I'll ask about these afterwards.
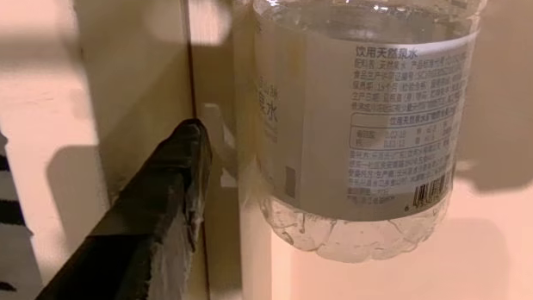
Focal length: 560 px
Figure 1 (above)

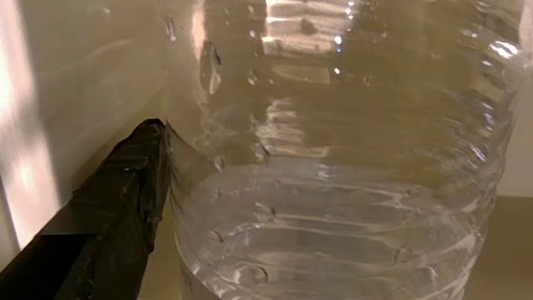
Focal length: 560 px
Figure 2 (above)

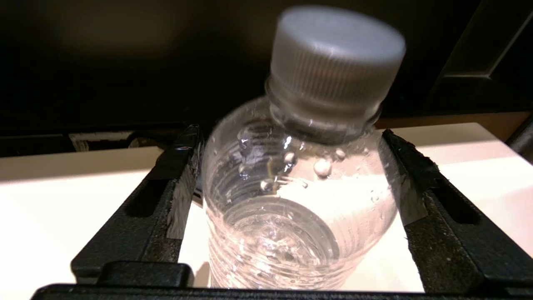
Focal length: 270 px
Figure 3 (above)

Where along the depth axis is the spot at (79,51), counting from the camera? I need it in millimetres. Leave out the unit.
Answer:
333
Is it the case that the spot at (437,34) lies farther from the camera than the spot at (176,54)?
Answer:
Yes.
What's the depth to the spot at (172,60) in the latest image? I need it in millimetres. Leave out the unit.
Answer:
365
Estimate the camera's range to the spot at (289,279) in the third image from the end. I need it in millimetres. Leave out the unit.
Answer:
265
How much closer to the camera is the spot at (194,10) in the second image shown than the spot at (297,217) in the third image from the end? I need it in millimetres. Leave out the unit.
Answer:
54
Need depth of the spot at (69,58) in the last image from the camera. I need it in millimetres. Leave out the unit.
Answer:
333
